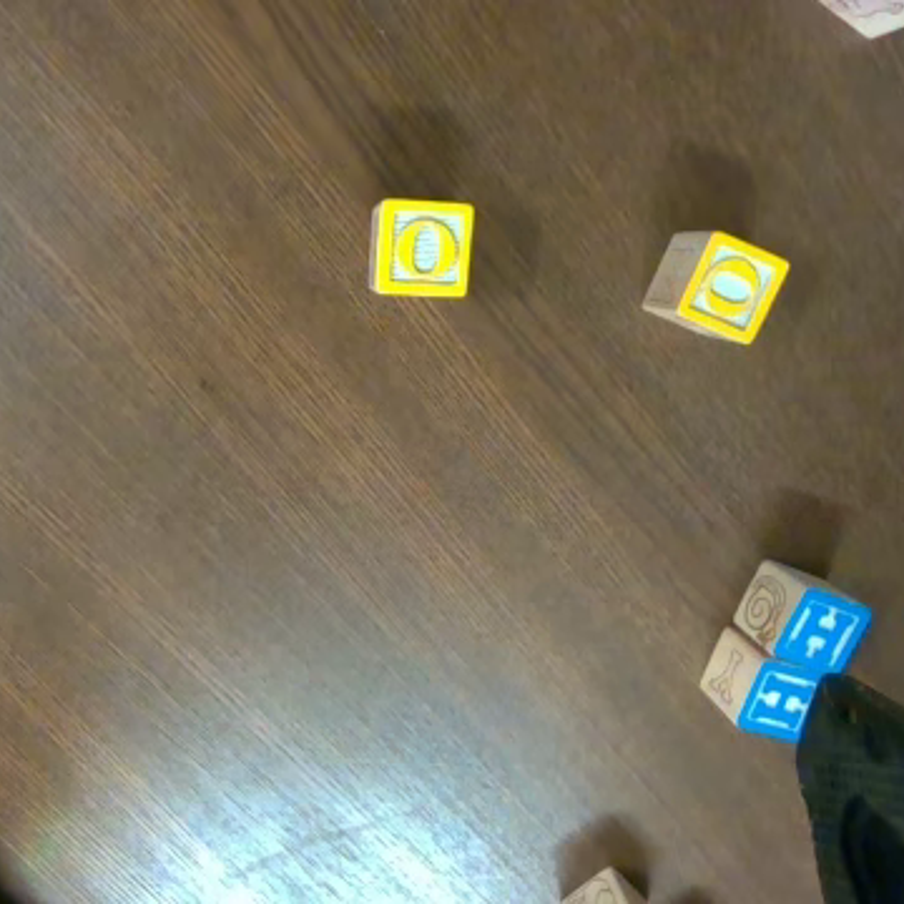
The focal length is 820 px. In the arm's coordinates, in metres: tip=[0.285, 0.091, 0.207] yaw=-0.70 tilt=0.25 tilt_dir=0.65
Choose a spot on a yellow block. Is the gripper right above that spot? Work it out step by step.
Yellow block: at (418, 227)
Going straight down, the gripper lands at: (314, 423)
Error right in the picture ≈ 0.032 m
Error up in the picture ≈ 0.070 m
Picture right, in the arm's axes = (cos(yaw), sin(yaw)) = (cos(-0.70), sin(-0.70)) = (0.765, -0.644)
Picture up, in the arm's axes = (-sin(yaw), cos(yaw)) = (0.644, 0.765)
Move = error right × picture right + error up × picture up = 0.032 × (0.765, -0.644) + 0.070 × (0.644, 0.765) = (0.070, 0.033) m
New position = tip + move = (0.285, 0.091) + (0.070, 0.033) = (0.355, 0.124) m
Length of the move = √(0.070² + 0.033²) = 0.077 m
Lined up (within 0.02 m)? 0.077 ≥ 0.02, so no
